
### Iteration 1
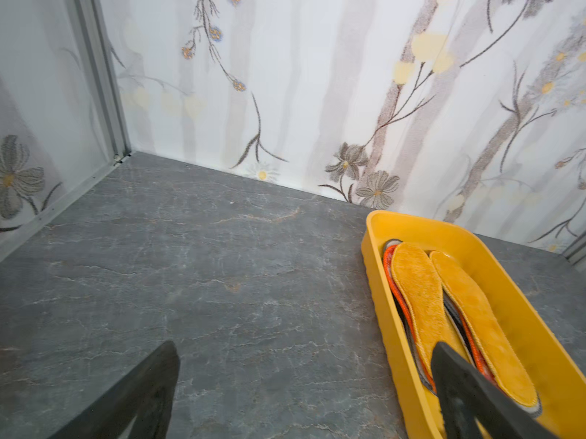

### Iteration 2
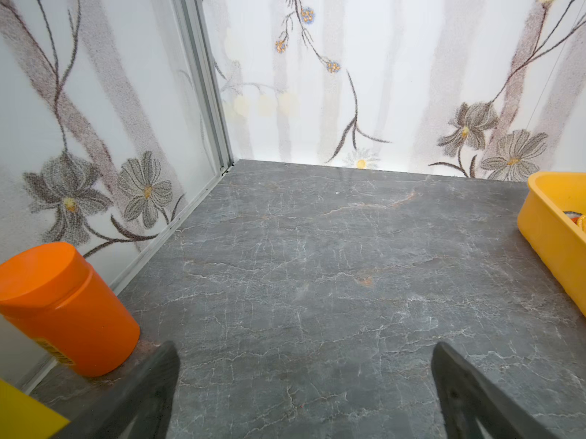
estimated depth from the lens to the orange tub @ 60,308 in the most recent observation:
18.5 centimetres
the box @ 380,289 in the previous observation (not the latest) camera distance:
33.5 centimetres
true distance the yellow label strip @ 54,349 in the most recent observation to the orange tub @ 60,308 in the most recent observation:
3.9 centimetres
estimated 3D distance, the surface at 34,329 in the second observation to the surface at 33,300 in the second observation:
2.6 centimetres
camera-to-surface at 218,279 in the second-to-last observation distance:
35.8 centimetres
